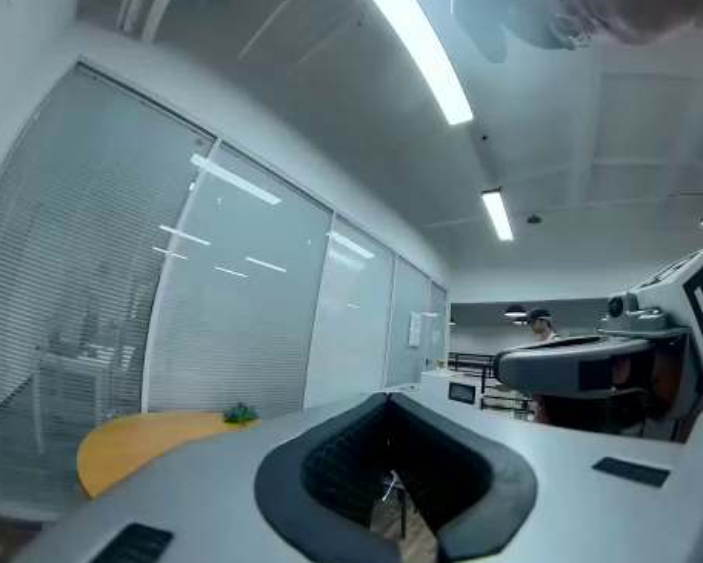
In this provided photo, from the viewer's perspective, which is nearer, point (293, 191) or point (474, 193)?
point (293, 191)

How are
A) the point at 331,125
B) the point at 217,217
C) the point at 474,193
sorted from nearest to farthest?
the point at 217,217
the point at 331,125
the point at 474,193

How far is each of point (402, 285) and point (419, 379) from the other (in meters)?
1.551

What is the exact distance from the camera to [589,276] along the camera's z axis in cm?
304.3

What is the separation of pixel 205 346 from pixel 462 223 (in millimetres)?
4209

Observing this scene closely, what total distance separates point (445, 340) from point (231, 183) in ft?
13.959

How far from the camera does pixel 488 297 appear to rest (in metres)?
4.150

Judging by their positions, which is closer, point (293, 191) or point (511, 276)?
point (293, 191)

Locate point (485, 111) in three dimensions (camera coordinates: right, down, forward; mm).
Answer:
(1534, -2070, 2130)

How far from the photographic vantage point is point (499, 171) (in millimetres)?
2888

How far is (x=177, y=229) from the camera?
4.408ft

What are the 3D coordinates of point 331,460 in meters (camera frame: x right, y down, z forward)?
(-0.008, 0.057, 0.064)

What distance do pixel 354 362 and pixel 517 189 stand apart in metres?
3.641

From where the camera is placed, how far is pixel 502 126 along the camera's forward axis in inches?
88.33

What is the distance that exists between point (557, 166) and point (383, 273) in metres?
3.096

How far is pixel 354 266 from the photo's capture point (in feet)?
8.360

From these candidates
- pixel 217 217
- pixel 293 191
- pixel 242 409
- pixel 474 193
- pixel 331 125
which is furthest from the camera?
pixel 474 193

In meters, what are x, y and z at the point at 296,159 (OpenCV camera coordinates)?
(-0.541, -1.146, 2.050)

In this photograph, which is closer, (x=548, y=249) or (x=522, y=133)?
(x=522, y=133)

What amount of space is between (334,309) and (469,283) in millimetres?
3378

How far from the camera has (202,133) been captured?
56.41 inches

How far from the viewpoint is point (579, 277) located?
3170 mm

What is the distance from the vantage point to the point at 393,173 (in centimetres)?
322.9
